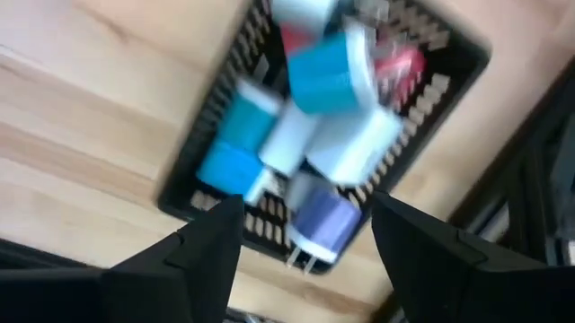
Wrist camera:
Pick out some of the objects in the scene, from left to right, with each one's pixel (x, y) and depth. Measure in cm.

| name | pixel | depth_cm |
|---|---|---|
| blue container | [230, 170] | 16.9 |
| blue container | [253, 111] | 16.0 |
| white container | [284, 149] | 16.5 |
| red object | [293, 39] | 13.7 |
| purple spool | [322, 228] | 16.6 |
| blue container | [335, 74] | 12.6 |
| white container | [347, 148] | 15.1 |
| red object | [398, 74] | 14.2 |
| black plastic basket | [454, 62] | 14.5 |

